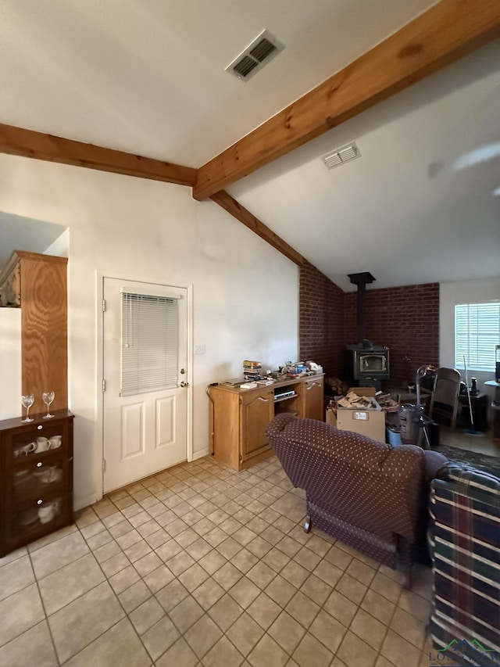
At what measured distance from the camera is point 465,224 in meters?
3.31

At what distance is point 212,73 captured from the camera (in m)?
1.72

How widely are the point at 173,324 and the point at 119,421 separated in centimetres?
111

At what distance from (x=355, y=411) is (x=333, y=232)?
8.25 feet

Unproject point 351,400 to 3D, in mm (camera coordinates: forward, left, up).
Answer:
(3334, -1249, -829)

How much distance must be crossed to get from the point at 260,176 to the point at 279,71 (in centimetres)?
133

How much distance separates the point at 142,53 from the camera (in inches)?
61.4

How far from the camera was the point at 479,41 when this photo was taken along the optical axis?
1.45 m

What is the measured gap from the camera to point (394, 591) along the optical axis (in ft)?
5.15

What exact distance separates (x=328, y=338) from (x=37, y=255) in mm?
4776

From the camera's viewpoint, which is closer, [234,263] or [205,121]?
[205,121]

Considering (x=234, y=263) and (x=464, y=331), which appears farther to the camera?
(x=464, y=331)

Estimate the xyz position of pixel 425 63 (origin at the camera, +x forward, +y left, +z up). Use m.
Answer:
(1.54, -1.00, 1.54)

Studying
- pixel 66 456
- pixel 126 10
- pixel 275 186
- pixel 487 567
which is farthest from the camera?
pixel 275 186

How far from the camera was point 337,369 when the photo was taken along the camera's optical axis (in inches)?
228

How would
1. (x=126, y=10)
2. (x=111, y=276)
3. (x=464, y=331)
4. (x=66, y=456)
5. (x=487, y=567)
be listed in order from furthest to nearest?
(x=464, y=331)
(x=111, y=276)
(x=66, y=456)
(x=126, y=10)
(x=487, y=567)

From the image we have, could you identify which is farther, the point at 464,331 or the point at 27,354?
the point at 464,331

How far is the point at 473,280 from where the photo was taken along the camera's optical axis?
466 cm

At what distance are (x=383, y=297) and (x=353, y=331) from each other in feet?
3.10

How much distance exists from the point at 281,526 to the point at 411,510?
111 centimetres

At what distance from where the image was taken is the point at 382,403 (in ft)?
11.7

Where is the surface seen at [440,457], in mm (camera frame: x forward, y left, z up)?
(1557, -1097, -716)

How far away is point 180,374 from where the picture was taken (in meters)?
3.06
